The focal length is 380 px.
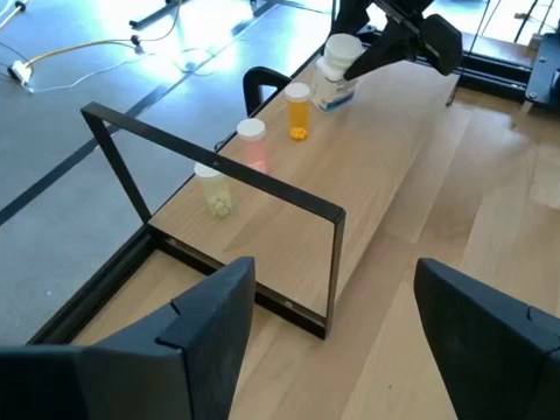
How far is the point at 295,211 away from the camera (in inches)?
14.75

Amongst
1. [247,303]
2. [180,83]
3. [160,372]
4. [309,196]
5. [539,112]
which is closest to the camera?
[160,372]

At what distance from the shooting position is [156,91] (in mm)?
1960

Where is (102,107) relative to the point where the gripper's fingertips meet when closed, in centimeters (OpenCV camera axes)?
(-14.0, -9.1, 16.1)

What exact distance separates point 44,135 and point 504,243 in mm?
1937

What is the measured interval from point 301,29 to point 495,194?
2173mm

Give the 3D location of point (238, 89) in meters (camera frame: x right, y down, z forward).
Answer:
(-0.209, -0.615, 1.941)

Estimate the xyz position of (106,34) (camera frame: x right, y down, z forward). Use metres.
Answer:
(-1.056, -1.073, 2.354)

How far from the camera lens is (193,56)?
7.091ft

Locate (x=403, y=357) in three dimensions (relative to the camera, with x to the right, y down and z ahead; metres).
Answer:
(0.108, 0.129, 0.324)

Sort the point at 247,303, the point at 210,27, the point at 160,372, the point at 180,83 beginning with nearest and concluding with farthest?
the point at 160,372 < the point at 247,303 < the point at 180,83 < the point at 210,27

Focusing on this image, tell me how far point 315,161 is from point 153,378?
0.378 metres

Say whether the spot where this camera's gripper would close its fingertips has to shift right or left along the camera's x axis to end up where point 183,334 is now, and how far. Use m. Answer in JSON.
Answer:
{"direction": "left", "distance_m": 0.032}

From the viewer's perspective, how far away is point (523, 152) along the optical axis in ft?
1.559

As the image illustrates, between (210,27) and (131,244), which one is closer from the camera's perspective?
(131,244)

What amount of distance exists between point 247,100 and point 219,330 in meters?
0.545

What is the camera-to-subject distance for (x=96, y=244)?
137.2 centimetres

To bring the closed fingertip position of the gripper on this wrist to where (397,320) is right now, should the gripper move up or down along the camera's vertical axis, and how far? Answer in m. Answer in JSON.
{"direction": "down", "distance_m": 0.083}

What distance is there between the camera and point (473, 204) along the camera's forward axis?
1.396 feet

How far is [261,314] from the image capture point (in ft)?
1.167

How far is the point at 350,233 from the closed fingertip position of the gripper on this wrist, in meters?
0.250

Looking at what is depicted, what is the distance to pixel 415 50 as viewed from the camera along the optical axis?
1.267 feet

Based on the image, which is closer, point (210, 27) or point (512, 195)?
point (512, 195)

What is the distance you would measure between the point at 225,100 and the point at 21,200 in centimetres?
97.0

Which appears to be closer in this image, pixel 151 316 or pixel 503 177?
pixel 151 316

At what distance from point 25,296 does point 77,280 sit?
6.45 inches

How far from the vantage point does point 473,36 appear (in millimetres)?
649
